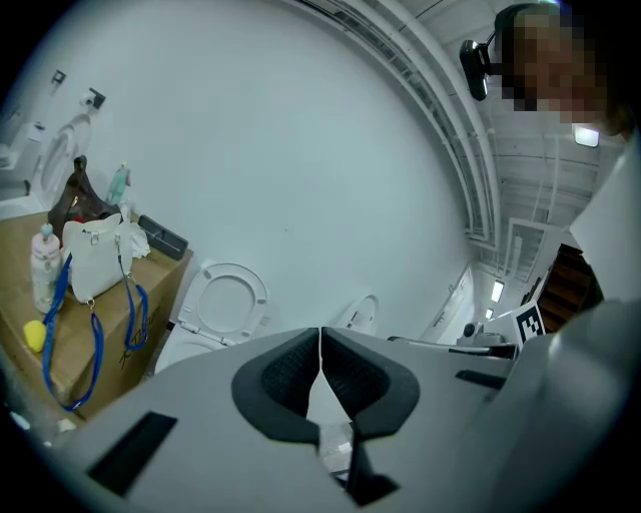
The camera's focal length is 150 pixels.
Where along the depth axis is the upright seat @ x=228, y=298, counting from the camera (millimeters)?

644 mm

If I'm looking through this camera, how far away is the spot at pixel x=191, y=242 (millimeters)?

716 mm

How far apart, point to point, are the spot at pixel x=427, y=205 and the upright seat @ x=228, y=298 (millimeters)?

1767 mm

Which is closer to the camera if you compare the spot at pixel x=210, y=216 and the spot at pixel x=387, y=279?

the spot at pixel x=210, y=216

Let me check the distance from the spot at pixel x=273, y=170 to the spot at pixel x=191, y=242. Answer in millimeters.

624 mm

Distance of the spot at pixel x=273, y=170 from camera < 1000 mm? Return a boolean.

true

